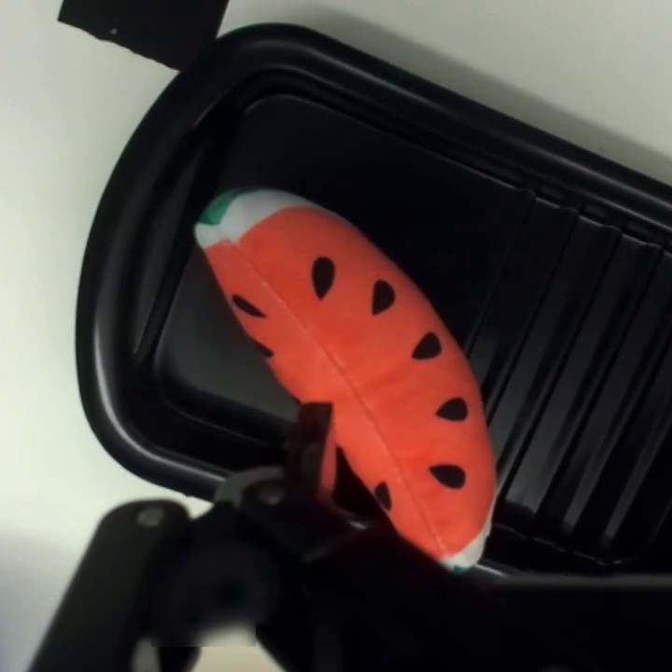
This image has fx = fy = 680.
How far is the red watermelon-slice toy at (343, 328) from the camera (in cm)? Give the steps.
Physical size ≈ 12.5 cm
Opposite edges: (234, 192), (491, 514)
Size in pixels = √((491 − 234)² + (514 − 192)²) = 412 px
Depth = focal length × physical size ÷ size in pixels = 680 × 12.5 ÷ 412 = 20.6 cm
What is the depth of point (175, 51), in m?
0.233
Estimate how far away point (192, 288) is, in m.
0.244
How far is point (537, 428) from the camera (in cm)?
26.1
